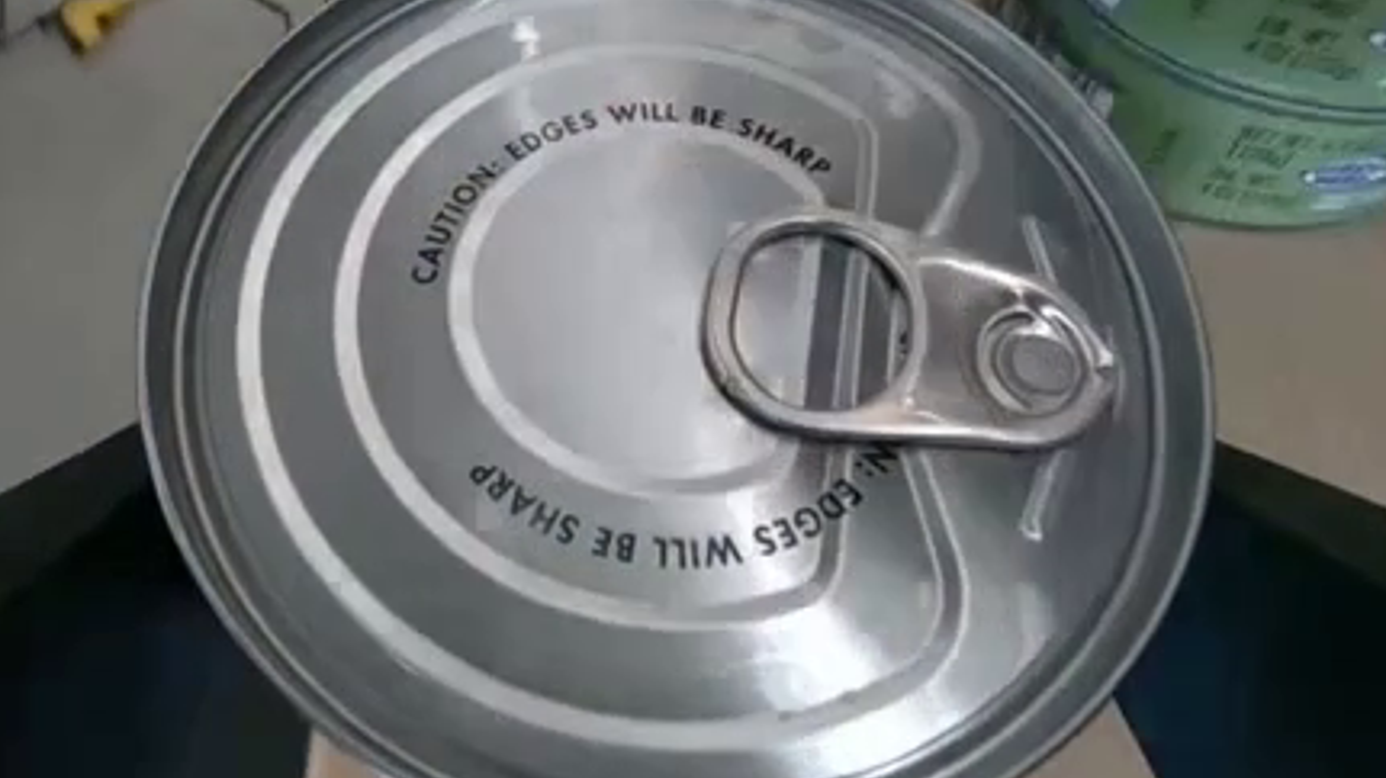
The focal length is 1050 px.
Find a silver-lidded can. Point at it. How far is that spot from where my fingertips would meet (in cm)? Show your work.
Where the fingertips would meet: at (652, 426), depth: about 11.0 cm
Silver-lidded can: at (680, 352), depth: about 8.3 cm
Ahead = object depth - fingertip depth = 8.3 - 11.0 = -2.7 cm
Right of the fingertips: about 0.0 cm
Down from the fingertips: about -1.1 cm
Total distance = sqrt(ahead^2 + right^2 + down^2) = sqrt((-2.7)^2 + 0.0^2 + (-1.1)^2) = 2.9 cm
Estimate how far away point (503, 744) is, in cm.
6.7
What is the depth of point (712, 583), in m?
0.074
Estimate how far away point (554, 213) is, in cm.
8.8
